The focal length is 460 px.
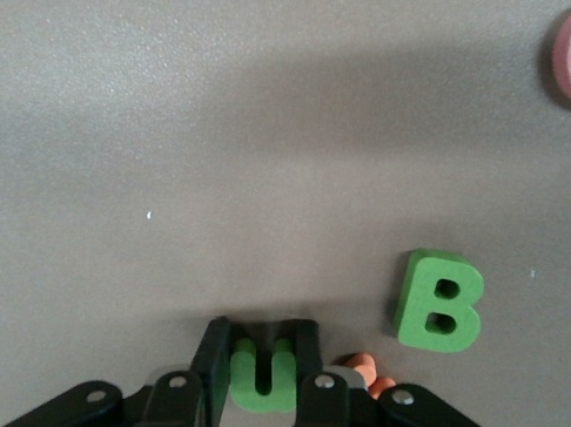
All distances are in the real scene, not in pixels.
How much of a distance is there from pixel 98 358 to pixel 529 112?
16.7 cm

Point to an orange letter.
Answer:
(367,371)

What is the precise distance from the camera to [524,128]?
0.135 m

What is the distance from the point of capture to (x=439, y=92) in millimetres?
134

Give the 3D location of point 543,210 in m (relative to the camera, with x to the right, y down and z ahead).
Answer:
(0.081, -0.001, 0.141)

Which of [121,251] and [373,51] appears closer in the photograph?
[373,51]

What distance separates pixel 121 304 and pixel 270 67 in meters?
0.096

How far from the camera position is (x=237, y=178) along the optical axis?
0.146m

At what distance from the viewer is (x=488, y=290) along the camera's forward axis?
150 millimetres

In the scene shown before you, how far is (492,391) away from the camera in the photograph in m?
0.159

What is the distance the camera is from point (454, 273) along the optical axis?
0.460 ft

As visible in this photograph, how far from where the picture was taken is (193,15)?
0.134 m

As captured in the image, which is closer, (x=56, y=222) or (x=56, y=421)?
(x=56, y=421)

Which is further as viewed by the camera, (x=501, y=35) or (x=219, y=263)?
(x=219, y=263)

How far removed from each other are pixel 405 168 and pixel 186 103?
7.1 cm

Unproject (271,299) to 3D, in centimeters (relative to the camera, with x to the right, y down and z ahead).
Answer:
(-0.5, 2.9, 15.6)

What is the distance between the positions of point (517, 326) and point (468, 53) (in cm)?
9.1

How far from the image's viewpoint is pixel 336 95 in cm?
13.7
